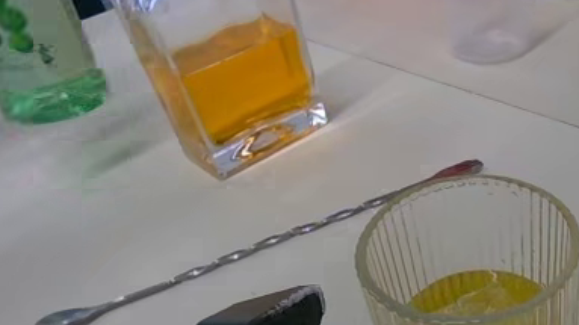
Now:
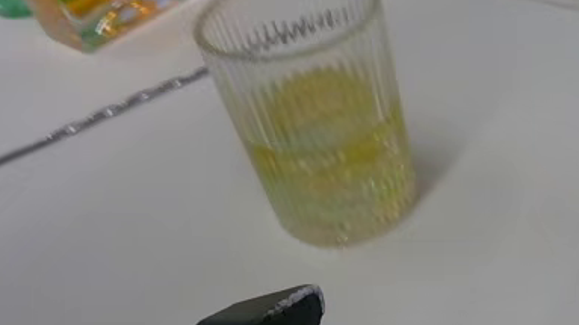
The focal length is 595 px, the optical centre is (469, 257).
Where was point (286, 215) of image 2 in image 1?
out of view
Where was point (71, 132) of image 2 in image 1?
[194, 276]
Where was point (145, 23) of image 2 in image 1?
[281, 149]
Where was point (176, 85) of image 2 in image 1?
[305, 231]
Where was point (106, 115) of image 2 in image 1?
[231, 260]
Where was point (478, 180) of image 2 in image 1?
out of view
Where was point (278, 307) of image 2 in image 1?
on the gripper
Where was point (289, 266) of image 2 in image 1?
out of view
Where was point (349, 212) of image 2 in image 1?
out of view
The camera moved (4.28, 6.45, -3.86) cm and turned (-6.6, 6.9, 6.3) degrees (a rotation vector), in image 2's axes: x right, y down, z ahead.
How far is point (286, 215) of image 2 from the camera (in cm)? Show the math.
In image 1: out of view, so can't triangulate
Depth ≈ 25.4 cm
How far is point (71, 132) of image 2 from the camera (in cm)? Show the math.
In image 1: (194, 276)
Lens distortion: too large to triangulate
Depth ≈ 34.0 cm
